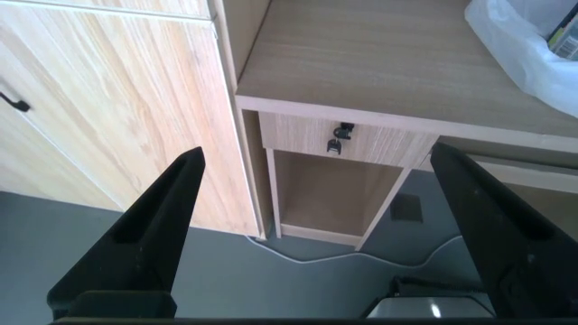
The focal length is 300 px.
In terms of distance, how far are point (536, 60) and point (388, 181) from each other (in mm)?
368

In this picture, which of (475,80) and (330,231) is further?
(330,231)

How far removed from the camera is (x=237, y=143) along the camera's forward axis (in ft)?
1.829

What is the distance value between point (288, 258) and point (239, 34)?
0.779 m

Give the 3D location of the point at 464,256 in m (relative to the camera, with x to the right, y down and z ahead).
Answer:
(0.612, 0.295, 1.026)

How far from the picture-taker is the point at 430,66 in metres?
0.481

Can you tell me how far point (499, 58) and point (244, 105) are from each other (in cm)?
40.1

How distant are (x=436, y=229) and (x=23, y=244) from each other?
4.955 ft

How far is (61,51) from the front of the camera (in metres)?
0.429

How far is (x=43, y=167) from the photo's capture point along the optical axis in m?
0.803

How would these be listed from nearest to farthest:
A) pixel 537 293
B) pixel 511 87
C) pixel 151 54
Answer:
pixel 537 293 → pixel 151 54 → pixel 511 87

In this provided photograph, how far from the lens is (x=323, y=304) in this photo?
941 millimetres

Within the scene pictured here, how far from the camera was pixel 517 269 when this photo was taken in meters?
0.080

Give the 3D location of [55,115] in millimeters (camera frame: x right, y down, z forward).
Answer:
(-444, -109, 567)

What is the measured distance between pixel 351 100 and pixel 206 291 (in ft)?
2.638

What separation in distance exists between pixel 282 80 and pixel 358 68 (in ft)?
0.412

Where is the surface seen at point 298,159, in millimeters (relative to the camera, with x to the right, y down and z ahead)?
(40, -43, 1102)

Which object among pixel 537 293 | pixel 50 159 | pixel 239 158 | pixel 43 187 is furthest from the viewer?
pixel 43 187

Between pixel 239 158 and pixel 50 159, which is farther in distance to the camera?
pixel 50 159

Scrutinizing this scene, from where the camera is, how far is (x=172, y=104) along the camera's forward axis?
0.491 m

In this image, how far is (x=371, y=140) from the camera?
49.9cm

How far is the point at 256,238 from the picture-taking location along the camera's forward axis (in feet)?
3.467
